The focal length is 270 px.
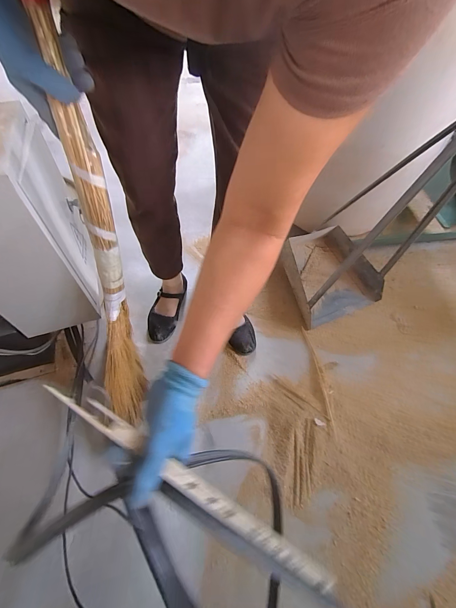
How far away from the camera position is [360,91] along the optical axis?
170mm

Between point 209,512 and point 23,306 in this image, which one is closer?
point 209,512

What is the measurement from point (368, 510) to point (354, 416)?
206mm

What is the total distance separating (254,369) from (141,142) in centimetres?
63.6

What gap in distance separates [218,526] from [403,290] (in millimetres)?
1061

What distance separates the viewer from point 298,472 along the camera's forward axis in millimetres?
670

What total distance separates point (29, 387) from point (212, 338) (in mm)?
739

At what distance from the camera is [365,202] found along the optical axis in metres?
1.039

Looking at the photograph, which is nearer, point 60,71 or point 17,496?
point 60,71

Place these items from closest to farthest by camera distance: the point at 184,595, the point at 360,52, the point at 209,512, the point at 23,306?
1. the point at 360,52
2. the point at 209,512
3. the point at 184,595
4. the point at 23,306

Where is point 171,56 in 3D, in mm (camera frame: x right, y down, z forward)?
(-93, -406, 450)

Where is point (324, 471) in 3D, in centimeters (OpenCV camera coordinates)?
(23.5, 40.9, 67.1)

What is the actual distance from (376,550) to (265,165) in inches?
31.52

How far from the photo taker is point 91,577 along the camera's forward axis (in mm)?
535

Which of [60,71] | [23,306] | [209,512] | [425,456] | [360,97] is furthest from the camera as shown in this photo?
[425,456]

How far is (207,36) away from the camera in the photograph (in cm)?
21.1

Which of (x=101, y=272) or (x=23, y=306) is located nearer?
(x=101, y=272)

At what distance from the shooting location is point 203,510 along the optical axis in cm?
30.8

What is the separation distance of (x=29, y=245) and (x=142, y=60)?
14.21 inches

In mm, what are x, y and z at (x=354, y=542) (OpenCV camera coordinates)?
(278, 525, 604)

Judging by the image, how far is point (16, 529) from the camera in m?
0.591

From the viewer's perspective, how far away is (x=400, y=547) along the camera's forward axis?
59.7cm

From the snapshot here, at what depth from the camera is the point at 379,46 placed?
0.147 m
